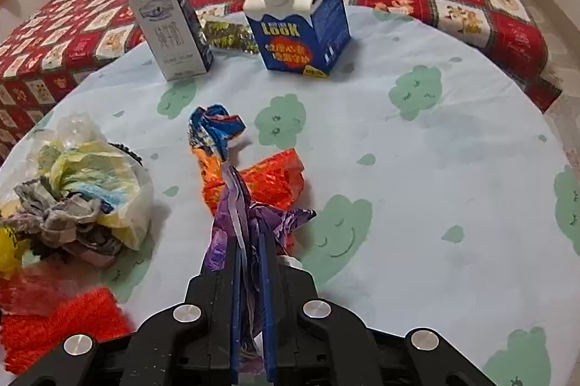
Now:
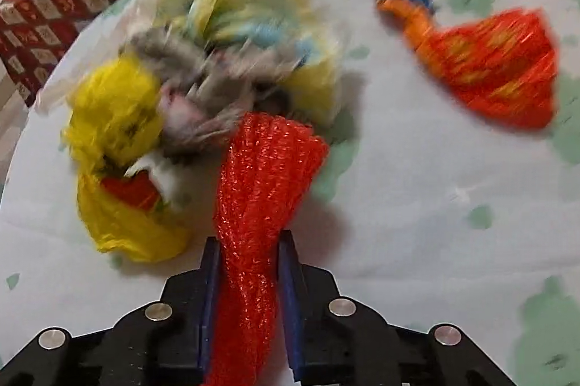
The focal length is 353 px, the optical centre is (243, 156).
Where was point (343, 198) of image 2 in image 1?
[132, 306]
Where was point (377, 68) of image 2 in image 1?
[178, 204]
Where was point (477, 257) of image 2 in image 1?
hidden
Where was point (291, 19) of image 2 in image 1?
[113, 175]
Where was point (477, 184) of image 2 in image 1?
hidden
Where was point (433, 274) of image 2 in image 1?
hidden
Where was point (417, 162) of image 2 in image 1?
[181, 279]
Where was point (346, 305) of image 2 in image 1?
on the gripper
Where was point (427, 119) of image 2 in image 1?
[197, 247]
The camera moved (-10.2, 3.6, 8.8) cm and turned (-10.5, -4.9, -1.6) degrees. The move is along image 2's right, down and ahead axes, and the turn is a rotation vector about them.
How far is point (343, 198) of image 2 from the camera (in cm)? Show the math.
In image 1: (132, 306)
Lens distortion: too large to triangulate
Estimated depth ≈ 14.9 cm
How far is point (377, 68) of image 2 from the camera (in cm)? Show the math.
In image 1: (178, 204)
Lens distortion: too large to triangulate
Estimated depth ≈ 18.2 cm
